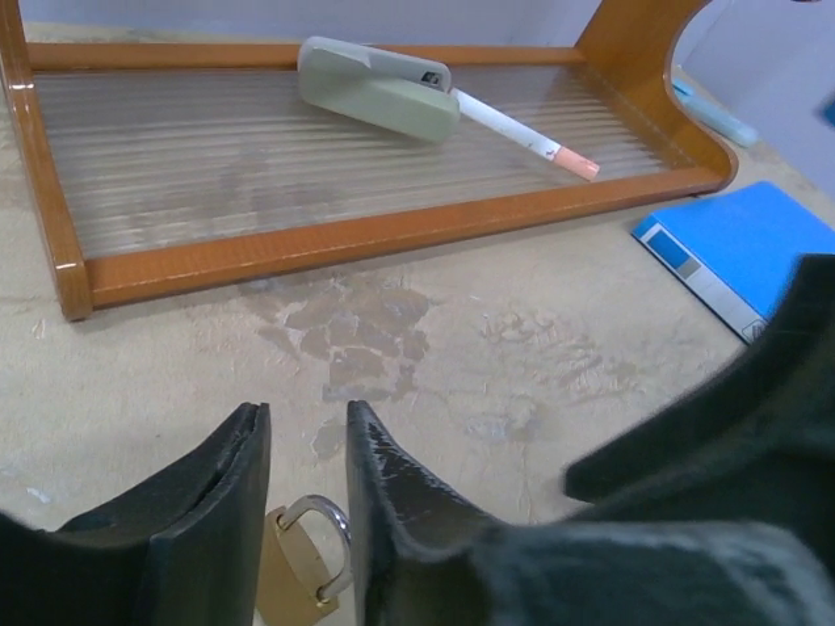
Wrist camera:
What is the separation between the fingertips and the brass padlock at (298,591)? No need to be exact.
Approximately 0.09 m.

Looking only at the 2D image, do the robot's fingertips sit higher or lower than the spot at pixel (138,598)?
Higher.

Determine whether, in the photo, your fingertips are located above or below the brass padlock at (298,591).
Above.

